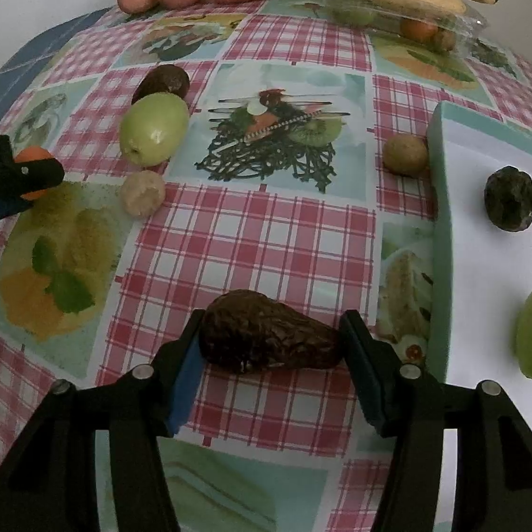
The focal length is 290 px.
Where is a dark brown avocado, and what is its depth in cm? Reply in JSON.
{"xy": [270, 339], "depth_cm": 10.1}
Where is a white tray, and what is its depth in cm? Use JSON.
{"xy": [443, 220], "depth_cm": 12.2}
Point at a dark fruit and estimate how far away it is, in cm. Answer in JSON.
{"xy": [511, 199], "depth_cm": 11.7}
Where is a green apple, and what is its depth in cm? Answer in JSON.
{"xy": [153, 135], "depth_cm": 14.1}
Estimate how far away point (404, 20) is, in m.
0.21
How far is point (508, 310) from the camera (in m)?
0.12
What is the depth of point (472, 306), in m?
0.12
